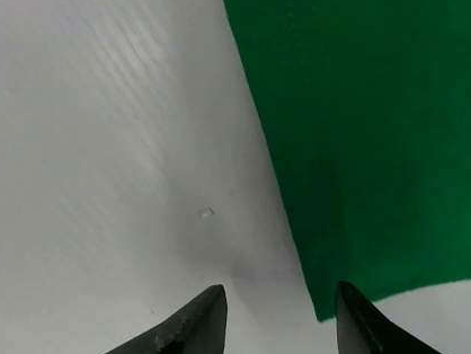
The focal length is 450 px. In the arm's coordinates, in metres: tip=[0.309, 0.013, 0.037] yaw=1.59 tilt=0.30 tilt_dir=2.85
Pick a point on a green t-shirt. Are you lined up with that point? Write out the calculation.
Green t-shirt: pixel (441, 108)
Going straight down, the gripper lands at: (278, 268)
Error right in the picture ≈ 0.047 m
Error up in the picture ≈ 0.058 m
Picture right, in the arm's axes = (cos(yaw), sin(yaw)) = (cos(1.59), sin(1.59)) = (-0.019, 1.000)
Picture up, in the arm's axes = (-sin(yaw), cos(yaw)) = (-1.000, -0.019)
Move = error right × picture right + error up × picture up = 0.047 × (-0.019, 1.000) + 0.058 × (-1.000, -0.019) = (-0.059, 0.046) m
Target = tip + move = (0.309, 0.013) + (-0.059, 0.046) = (0.250, 0.059) m
Distance to move = √((-0.059)² + 0.046²) = 0.075 m
Lined up (within 0.02 m)? 0.075 ≥ 0.02, so no
